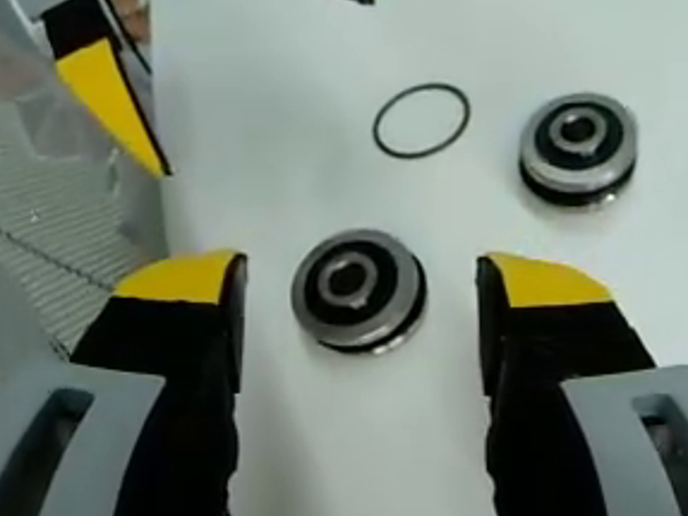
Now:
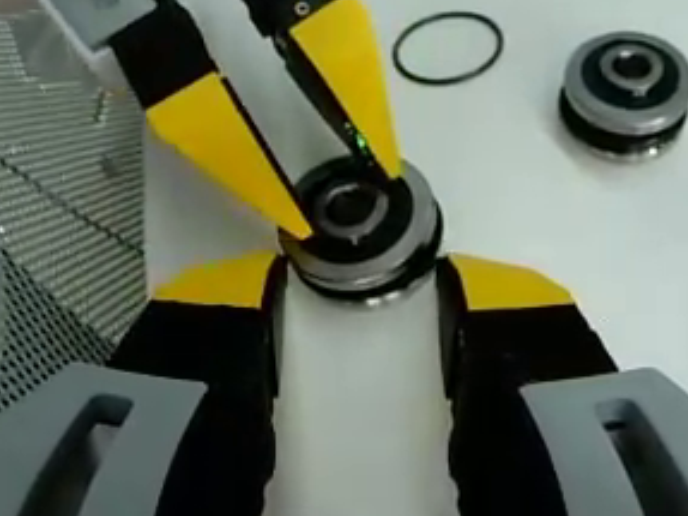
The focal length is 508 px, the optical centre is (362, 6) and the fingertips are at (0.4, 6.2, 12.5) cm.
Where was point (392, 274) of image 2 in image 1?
[393, 323]
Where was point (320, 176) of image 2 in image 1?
[320, 253]
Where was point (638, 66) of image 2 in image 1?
[584, 128]
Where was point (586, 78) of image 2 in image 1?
[539, 146]
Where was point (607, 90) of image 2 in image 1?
[558, 155]
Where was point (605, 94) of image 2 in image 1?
[556, 159]
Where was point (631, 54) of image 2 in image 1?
[577, 117]
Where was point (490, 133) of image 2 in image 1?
[462, 197]
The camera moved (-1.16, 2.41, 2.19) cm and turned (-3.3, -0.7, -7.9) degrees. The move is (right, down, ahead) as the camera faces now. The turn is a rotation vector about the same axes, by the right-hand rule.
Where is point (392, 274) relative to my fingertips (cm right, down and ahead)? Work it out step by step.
Match in image 1: (393, 323)
Lens distortion: too large to triangulate
Estimated depth ≈ 11.0 cm
Right of the camera ≈ 0.7 cm
Down from the camera ≈ 6.4 cm
From the fingertips = (right, down, depth) − fingertips = (0.7, 6.4, 11.0) − (0.4, 6.2, 12.5) = (0.3, 0.2, -1.5) cm
Between the fingers? yes
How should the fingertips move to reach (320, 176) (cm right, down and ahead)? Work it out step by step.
Match in image 1: (320, 253)
Lens distortion: too large to triangulate
Estimated depth ≈ 13.5 cm
Right of the camera ≈ -1.2 cm
Down from the camera ≈ 4.7 cm
From the fingertips = (right, down, depth) − fingertips = (-1.2, 4.7, 13.5) − (0.4, 6.2, 12.5) = (-1.6, -1.5, 1.0) cm
Between the fingers? maybe
